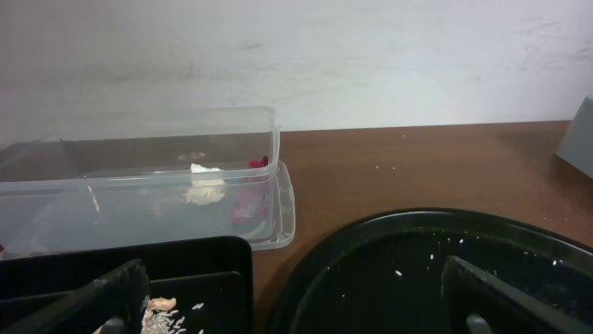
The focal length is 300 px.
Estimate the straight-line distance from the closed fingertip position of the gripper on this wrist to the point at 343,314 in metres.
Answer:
0.199

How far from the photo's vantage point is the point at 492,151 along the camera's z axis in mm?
542

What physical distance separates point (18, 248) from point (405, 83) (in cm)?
63.9

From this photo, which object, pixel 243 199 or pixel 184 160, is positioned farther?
pixel 184 160

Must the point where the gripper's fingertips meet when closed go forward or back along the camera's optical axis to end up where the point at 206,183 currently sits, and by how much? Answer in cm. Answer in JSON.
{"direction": "forward", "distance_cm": 18.5}

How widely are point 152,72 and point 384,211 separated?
0.479m

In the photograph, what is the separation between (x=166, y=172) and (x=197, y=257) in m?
0.262

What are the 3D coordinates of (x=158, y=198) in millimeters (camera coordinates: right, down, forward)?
(-134, 29, 290)

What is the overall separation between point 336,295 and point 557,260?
9.45 inches

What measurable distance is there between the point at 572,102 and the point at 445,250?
0.578 metres

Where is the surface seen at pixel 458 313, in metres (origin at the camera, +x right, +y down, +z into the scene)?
(0.047, 0.042, 0.087)

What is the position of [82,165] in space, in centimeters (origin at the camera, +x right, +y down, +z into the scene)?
(-37.3, -0.4, 51.7)

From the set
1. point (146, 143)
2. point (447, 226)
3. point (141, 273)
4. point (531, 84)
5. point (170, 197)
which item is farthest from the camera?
point (531, 84)

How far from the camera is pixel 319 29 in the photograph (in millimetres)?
541

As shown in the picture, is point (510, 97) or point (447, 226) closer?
point (447, 226)

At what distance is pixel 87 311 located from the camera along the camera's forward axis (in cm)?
6.8

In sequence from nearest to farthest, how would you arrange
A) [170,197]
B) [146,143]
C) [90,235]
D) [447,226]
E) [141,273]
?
1. [141,273]
2. [170,197]
3. [90,235]
4. [447,226]
5. [146,143]

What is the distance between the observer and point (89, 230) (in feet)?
1.024

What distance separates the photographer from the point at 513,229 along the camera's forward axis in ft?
1.107

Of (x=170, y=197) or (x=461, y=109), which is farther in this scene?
(x=461, y=109)

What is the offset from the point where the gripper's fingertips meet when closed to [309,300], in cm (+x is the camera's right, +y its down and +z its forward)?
(1.1, 8.7, 17.9)

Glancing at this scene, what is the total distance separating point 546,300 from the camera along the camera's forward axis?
275mm

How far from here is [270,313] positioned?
272 mm

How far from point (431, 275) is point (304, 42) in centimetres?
43.7

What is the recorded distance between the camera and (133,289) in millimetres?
87

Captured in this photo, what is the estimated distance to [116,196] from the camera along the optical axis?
28.4 centimetres

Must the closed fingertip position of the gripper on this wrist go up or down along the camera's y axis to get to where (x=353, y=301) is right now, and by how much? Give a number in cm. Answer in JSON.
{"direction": "down", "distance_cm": 8.9}
